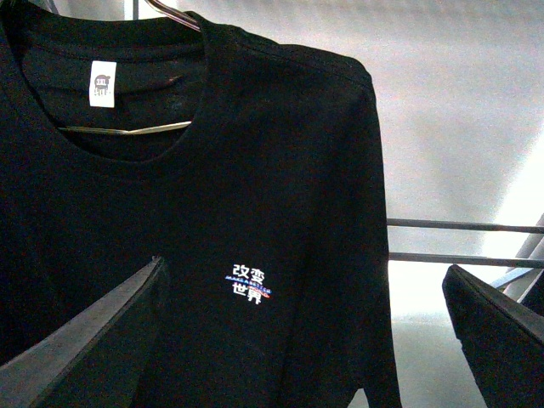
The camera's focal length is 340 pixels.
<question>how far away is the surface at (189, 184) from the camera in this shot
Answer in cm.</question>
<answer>About 26.7 cm</answer>
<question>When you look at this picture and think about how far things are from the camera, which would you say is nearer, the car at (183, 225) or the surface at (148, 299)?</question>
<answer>I'd need a view that shows the car, and this one doesn't.</answer>
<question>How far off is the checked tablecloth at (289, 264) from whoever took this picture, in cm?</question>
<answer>I can't answer that: there isn't a checked tablecloth in the photo.</answer>
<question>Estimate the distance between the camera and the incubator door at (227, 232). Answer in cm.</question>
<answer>The camera can't see the incubator door from here.</answer>
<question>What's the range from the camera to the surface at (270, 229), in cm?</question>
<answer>About 29.6 cm</answer>
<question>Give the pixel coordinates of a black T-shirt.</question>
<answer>(254, 195)</answer>
